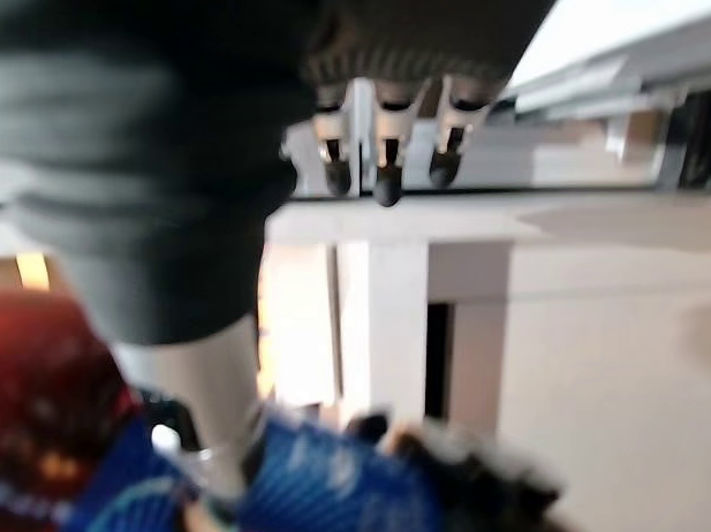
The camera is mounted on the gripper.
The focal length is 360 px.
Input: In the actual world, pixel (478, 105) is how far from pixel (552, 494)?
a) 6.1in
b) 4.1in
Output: a) 6.1in
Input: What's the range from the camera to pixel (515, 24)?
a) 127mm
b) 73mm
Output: b) 73mm
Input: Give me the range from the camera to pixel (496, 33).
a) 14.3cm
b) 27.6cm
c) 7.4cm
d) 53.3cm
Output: c) 7.4cm
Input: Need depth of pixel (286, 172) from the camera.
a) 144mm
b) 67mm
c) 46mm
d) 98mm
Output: b) 67mm
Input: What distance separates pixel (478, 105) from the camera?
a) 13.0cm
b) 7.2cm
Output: a) 13.0cm
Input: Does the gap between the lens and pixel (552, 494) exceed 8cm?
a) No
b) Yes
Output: b) Yes
